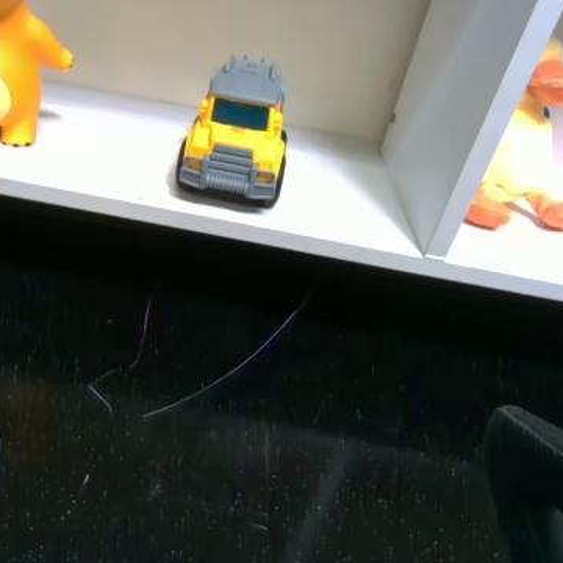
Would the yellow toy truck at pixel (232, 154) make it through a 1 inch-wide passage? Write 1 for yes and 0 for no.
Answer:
0
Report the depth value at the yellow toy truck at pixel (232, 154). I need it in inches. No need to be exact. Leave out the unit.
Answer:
11
